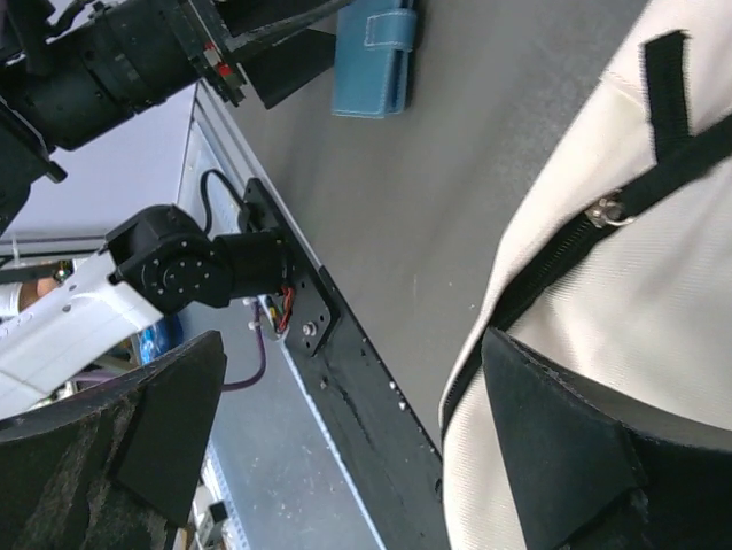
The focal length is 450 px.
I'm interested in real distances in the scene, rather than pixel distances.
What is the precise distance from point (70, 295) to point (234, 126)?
0.900ft

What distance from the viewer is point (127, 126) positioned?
60.0 cm

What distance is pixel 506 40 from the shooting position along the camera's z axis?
0.24m

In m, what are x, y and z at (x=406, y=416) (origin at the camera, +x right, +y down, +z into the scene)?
(0.031, 0.107, 0.340)

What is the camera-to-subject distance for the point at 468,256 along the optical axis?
276 mm

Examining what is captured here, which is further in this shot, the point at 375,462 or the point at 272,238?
the point at 272,238

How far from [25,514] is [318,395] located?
385mm

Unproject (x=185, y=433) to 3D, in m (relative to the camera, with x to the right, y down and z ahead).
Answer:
(-0.045, 0.040, 0.112)

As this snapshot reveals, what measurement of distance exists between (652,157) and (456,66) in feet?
0.52

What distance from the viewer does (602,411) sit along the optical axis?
8.3 centimetres

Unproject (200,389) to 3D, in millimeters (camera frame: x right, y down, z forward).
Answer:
(-46, 32, 123)

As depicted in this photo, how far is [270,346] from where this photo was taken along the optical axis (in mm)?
514

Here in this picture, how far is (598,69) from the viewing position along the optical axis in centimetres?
20.4

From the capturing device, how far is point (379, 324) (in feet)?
1.16

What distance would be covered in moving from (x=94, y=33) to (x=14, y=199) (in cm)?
11.0

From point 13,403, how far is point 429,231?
13.50 inches

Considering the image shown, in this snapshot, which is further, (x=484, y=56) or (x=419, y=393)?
(x=419, y=393)

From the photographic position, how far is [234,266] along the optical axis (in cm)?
40.0

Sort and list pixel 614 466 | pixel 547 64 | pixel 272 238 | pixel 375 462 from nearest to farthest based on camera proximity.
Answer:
pixel 614 466 < pixel 547 64 < pixel 375 462 < pixel 272 238

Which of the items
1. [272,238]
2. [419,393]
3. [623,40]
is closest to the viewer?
[623,40]

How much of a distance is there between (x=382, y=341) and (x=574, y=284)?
0.677 ft

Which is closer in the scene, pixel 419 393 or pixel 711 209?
pixel 711 209

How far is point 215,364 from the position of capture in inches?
5.38
